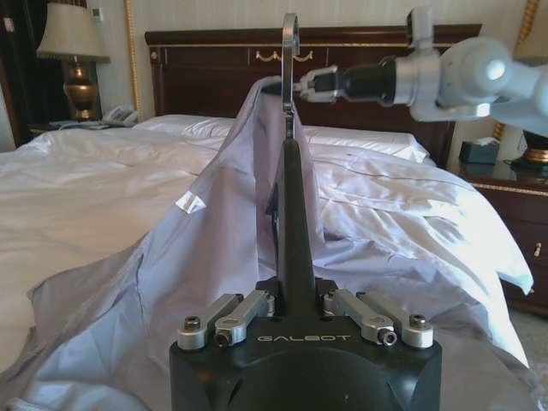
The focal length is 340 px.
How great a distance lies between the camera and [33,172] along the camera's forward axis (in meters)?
1.12

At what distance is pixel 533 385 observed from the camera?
371 mm

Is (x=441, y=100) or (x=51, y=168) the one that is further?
(x=51, y=168)

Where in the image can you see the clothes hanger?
(295, 213)

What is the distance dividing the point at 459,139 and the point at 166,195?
1566 mm

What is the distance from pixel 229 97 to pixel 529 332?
198.2cm

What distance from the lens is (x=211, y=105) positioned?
224.4 cm

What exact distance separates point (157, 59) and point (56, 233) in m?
1.92

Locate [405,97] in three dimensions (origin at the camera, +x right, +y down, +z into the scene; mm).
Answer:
(183, -158, 471)

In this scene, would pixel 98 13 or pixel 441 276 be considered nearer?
pixel 441 276

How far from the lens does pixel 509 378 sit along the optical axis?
0.37 meters

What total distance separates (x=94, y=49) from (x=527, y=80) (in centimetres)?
254.0

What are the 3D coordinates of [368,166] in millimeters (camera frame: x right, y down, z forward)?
(308, -143, 1114)

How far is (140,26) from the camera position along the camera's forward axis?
231.0 cm

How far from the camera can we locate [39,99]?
3231mm

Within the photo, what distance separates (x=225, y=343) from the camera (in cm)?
14.2

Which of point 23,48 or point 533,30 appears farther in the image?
point 23,48

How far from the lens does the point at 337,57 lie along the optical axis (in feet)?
6.06
